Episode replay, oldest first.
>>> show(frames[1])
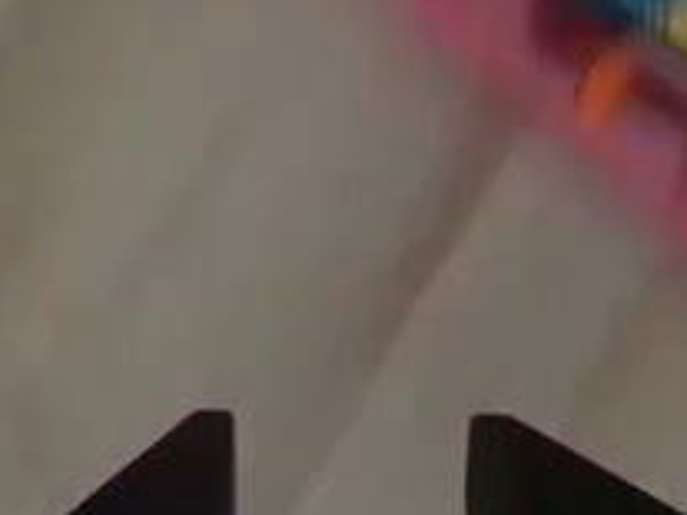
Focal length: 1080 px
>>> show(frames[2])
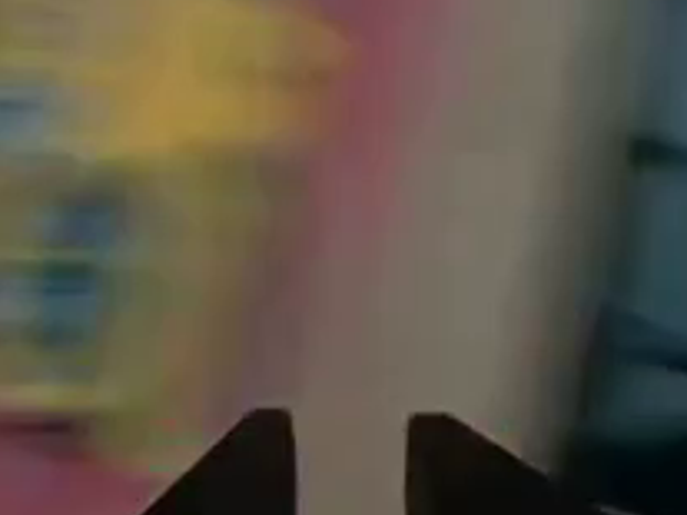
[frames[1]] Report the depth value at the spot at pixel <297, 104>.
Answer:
Its depth is about 0.298 m.
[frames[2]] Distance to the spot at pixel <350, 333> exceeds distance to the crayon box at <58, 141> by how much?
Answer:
Around 0.048 m deeper.
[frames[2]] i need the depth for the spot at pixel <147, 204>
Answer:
Maybe 0.242 m.
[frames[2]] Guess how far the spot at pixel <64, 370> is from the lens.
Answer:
Looks like 0.227 m.
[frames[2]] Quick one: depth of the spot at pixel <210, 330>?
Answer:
Roughly 0.250 m.
